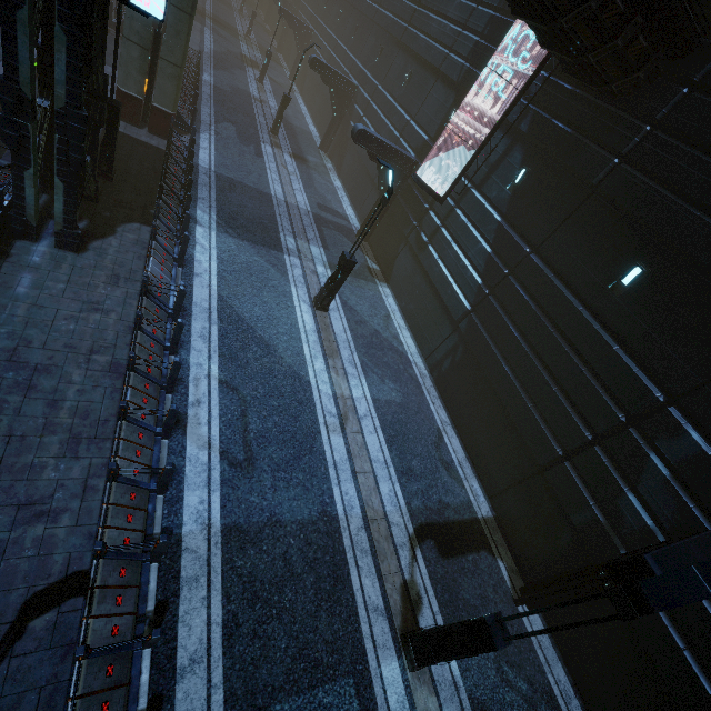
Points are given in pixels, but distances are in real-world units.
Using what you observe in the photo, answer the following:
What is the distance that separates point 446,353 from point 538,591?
8.21 meters

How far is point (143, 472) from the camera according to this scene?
625 centimetres

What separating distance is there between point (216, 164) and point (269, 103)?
16.0 m

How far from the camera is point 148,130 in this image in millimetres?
15930

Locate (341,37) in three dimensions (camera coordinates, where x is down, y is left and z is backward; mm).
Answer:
(-26678, 1164, -29797)

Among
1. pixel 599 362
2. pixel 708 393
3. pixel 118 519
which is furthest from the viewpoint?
pixel 599 362

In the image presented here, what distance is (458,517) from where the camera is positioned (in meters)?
10.7

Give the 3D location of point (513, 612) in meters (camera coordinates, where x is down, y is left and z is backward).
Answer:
(6.92, -4.26, -9.57)

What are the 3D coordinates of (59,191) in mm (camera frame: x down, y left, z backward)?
(-3896, 7040, -8453)

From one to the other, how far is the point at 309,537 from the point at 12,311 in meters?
8.25

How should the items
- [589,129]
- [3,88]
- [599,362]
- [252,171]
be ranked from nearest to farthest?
[3,88] < [599,362] < [589,129] < [252,171]

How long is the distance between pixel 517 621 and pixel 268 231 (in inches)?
638

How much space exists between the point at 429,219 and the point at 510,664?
15818mm

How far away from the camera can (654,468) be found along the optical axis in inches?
327

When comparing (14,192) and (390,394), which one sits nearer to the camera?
(14,192)

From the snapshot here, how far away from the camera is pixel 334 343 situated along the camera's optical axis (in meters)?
13.0

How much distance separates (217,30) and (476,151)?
37.7 meters

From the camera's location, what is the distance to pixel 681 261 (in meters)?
8.66

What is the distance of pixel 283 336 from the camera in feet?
39.0

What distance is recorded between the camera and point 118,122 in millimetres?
11117

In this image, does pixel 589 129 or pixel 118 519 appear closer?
pixel 118 519

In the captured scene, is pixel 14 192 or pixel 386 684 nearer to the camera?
pixel 386 684

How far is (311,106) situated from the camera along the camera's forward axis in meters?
33.3
